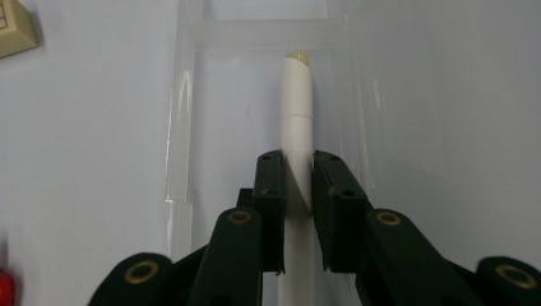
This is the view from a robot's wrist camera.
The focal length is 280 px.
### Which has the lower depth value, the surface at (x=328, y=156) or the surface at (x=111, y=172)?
The surface at (x=328, y=156).

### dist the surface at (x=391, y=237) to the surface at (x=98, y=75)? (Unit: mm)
Approx. 139 mm.

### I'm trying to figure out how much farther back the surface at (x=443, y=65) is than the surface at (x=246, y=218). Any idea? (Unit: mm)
Approx. 62 mm.

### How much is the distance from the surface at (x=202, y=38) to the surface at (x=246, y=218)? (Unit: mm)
Approx. 101 mm.

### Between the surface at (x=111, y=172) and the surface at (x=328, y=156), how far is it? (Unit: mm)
Approx. 92 mm.

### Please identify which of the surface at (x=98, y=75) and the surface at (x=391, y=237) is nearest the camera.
The surface at (x=391, y=237).

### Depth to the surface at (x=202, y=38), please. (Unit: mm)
Approx. 134 mm.

